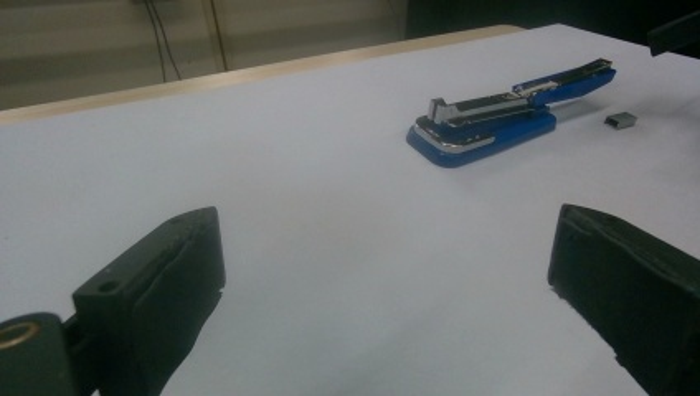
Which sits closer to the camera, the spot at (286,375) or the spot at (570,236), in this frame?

the spot at (570,236)

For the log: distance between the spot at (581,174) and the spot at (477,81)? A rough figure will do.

0.18 m

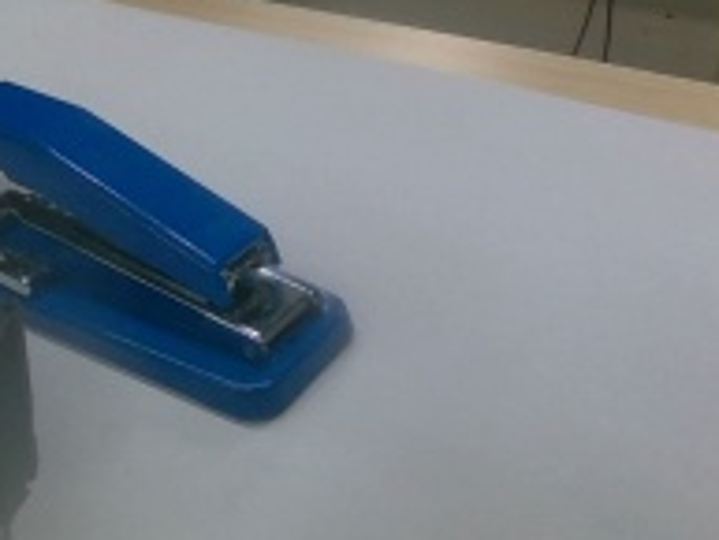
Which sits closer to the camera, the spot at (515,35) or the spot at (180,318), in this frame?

the spot at (180,318)

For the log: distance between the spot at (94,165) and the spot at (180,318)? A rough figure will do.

0.05 m

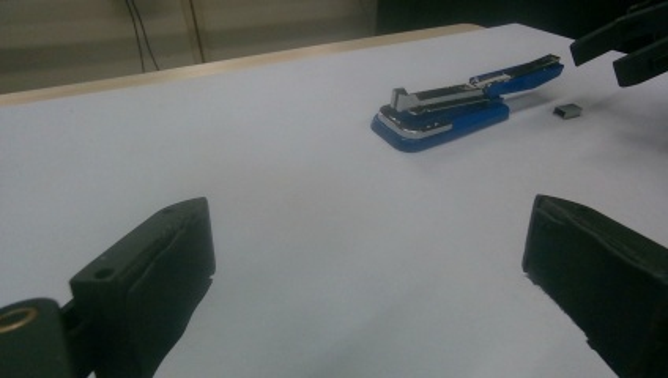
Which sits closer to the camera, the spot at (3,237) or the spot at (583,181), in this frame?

the spot at (3,237)

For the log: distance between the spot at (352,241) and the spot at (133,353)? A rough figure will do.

0.15 m

